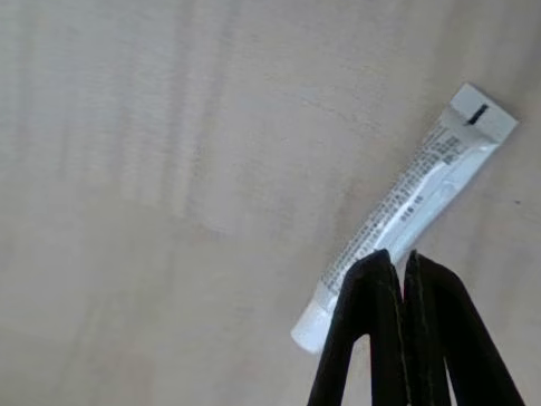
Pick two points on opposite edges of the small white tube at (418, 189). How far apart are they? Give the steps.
Actual span ~ 7.9 cm
Endpoints: (294, 339), (494, 100)
Span in the image = sqrt((494 - 294)**2 + (339 - 100)**2) = 312 px
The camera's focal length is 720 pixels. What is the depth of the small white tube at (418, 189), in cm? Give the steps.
Distance from the camera = focal length * actual span / span in the image = 720 * 7.9 / 312 = 18.2 cm
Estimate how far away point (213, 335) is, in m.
0.197
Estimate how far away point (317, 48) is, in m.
0.173
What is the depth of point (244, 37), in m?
0.173
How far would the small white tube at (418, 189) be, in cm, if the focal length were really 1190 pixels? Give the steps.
Distance from the camera = focal length * actual span / span in the image = 1190 * 7.9 / 312 = 30.1 cm
